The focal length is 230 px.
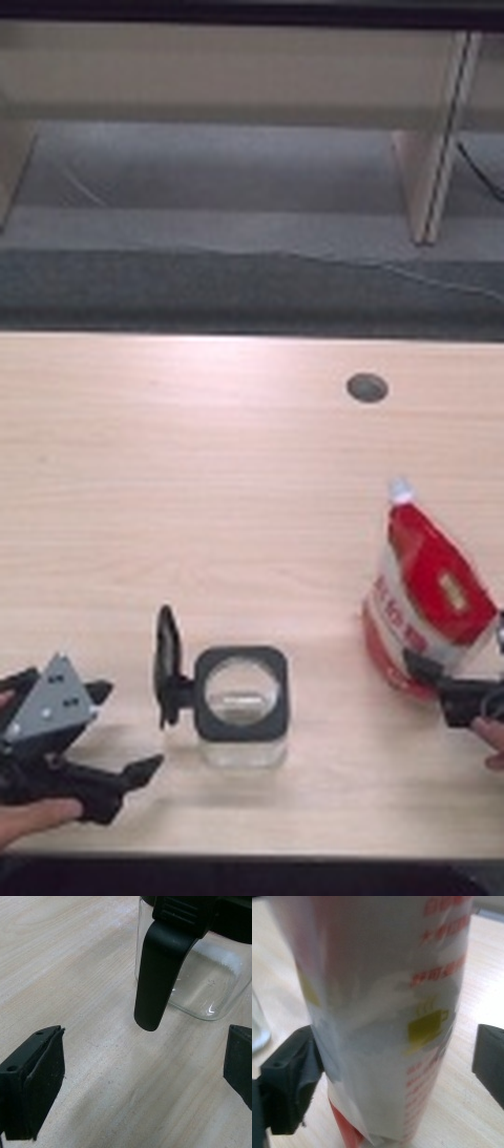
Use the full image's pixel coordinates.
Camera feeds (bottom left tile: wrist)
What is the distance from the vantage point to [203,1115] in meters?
0.12

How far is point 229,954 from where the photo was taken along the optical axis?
111 mm

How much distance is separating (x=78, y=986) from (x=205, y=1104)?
117 mm

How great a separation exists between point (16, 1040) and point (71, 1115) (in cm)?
6.1

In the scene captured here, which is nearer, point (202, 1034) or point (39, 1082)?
point (39, 1082)

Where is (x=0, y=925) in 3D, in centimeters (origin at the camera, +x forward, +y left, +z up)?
(20.8, 11.5, 8.9)

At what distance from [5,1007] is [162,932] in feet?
0.40

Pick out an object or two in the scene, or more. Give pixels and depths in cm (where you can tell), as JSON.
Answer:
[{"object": "black handle", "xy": [157, 975], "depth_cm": 10.4}, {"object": "pale wooden bench", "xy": [9, 963], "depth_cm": 18.2}, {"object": "clear glass jar", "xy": [208, 979]}]

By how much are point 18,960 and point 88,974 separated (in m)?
0.06

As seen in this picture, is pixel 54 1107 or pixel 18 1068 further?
pixel 54 1107

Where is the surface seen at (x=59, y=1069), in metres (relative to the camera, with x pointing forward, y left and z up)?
(0.092, 0.027, -0.019)

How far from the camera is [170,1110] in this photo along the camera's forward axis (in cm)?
12.5

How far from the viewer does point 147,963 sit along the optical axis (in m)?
0.10

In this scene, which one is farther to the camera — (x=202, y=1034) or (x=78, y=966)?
(x=78, y=966)

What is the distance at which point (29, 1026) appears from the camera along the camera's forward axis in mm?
151

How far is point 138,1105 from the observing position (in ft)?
0.41

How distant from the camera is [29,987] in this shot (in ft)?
0.56

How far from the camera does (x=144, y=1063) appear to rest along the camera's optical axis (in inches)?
5.49
